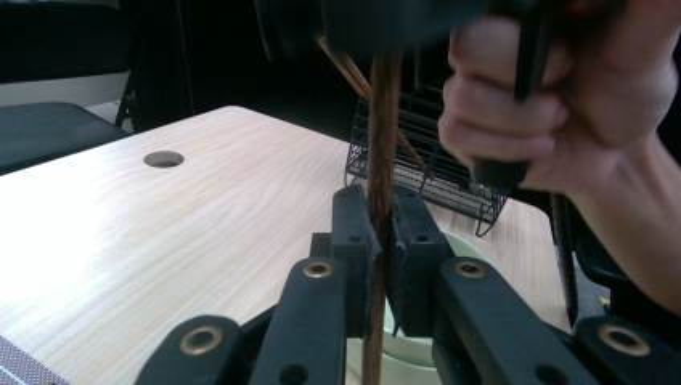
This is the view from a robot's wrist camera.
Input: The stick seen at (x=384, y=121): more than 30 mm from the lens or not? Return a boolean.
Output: True
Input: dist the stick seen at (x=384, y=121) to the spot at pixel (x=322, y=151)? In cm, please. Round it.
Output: 50 cm
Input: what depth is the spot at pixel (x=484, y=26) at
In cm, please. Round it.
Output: 12 cm
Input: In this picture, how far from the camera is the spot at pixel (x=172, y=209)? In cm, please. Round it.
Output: 38 cm
